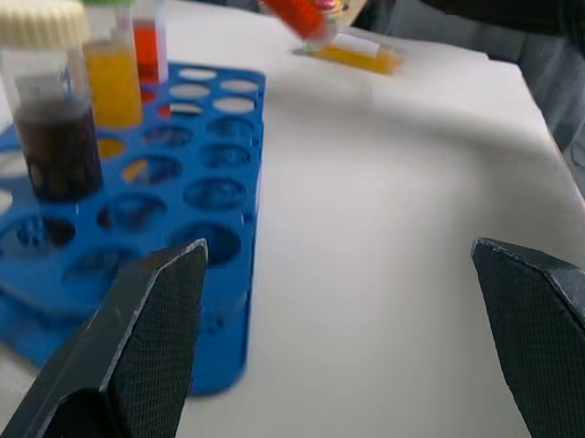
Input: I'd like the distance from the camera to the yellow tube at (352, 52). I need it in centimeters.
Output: 51.0 cm.
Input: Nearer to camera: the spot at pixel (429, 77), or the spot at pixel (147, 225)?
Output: The spot at pixel (147, 225).
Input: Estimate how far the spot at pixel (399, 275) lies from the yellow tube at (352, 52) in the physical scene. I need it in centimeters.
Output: 35.3 cm.
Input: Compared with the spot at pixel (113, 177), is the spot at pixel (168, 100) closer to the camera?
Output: No.
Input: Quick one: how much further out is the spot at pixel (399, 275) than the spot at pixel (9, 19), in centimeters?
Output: 9.1 cm.
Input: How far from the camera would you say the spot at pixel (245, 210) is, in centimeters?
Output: 19.3 cm.
